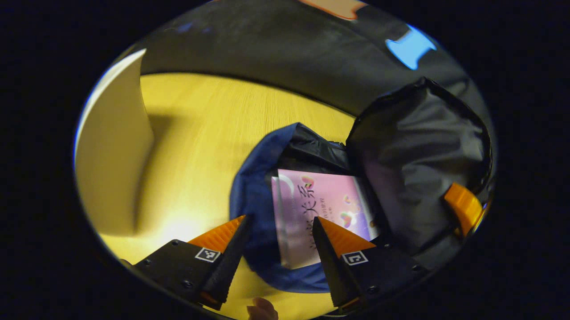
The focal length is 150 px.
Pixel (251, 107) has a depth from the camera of 31 cm.
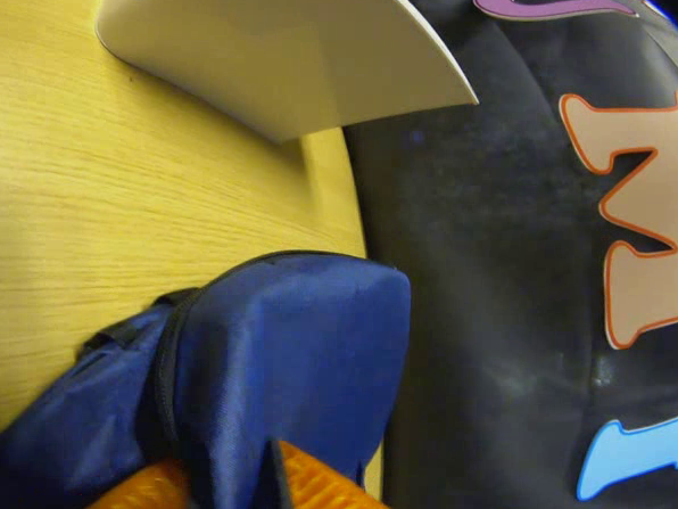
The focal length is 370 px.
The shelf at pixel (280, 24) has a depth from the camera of 16 cm.
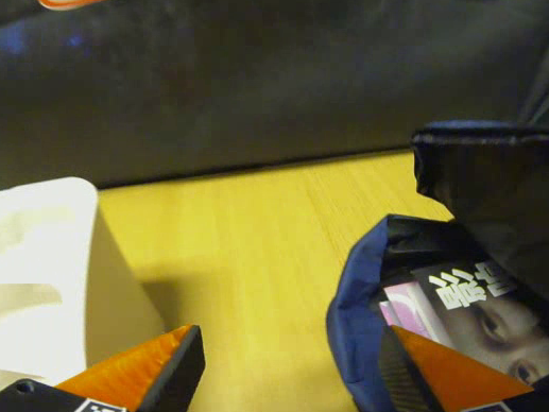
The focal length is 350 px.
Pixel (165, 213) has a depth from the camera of 44 cm.
